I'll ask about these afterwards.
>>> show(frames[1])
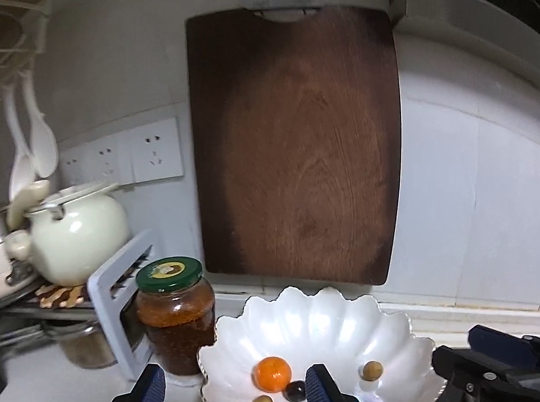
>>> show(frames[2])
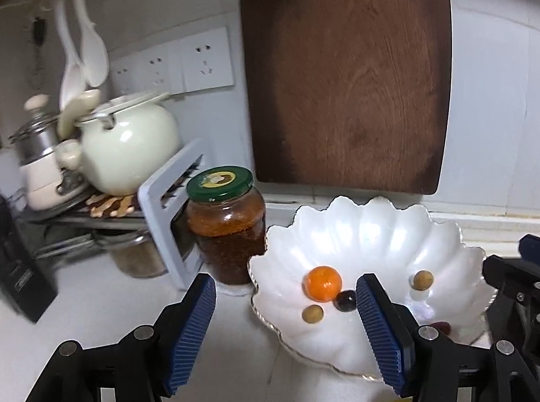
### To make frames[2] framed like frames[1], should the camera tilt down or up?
Up.

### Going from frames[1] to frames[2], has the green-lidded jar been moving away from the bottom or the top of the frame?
The bottom.

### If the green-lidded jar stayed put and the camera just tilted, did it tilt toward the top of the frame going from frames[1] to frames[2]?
No.

